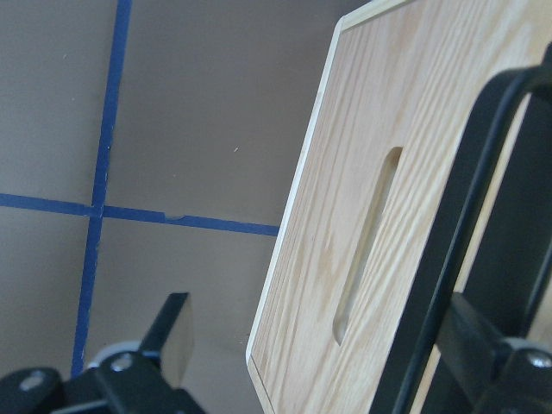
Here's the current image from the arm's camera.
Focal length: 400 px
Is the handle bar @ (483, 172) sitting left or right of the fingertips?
Right
